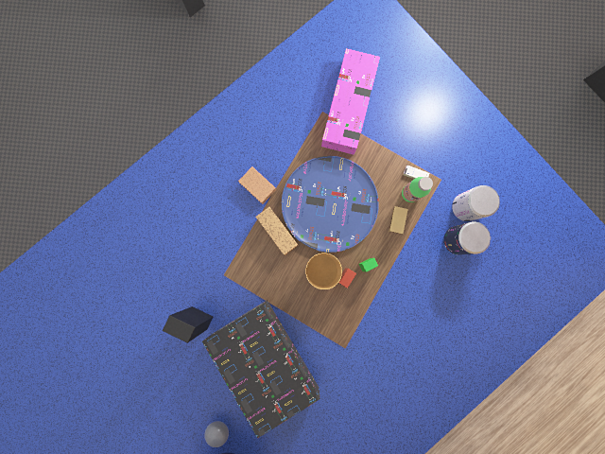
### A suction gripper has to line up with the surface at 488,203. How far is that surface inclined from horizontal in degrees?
0

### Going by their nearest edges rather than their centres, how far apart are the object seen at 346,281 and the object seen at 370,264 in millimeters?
22

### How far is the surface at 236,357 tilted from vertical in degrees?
90

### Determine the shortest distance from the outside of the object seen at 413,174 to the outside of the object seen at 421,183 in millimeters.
14

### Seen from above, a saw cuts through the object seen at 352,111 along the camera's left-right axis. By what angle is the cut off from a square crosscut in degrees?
17

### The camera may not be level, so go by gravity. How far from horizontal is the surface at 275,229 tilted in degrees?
0

